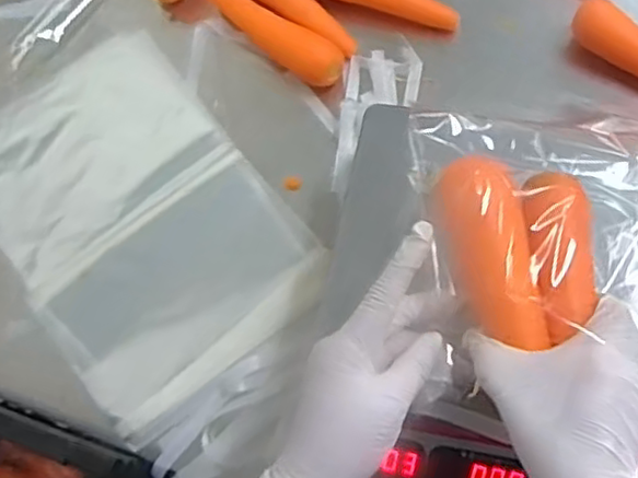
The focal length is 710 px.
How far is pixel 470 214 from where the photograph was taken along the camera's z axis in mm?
394

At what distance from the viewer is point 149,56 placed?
723mm

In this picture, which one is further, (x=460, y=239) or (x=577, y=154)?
(x=577, y=154)

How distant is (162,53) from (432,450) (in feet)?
1.518

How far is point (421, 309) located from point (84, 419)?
33.2 centimetres

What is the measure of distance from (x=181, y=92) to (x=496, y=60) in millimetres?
302

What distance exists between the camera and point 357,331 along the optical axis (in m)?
0.389

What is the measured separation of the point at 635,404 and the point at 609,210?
15.2 cm

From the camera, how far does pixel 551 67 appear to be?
2.018 ft

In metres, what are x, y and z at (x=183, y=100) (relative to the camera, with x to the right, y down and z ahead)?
(-0.124, -0.133, 0.695)

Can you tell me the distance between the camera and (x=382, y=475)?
0.501 m

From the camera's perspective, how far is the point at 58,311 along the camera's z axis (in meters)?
0.641

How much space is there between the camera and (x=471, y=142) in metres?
0.431

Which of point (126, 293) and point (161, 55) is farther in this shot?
point (161, 55)

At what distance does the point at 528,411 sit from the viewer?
0.359m

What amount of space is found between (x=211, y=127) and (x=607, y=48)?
37.1 cm

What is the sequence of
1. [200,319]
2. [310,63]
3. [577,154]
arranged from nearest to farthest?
[577,154]
[200,319]
[310,63]

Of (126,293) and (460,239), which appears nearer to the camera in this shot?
(460,239)

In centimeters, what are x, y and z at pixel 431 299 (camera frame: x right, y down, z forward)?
(6.7, 3.5, 41.4)

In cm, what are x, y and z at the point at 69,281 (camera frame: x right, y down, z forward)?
(-20.3, 3.3, 64.7)

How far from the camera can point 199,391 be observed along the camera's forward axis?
60.4 cm

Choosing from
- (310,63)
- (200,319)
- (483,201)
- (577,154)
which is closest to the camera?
(483,201)

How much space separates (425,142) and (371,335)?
4.70 inches
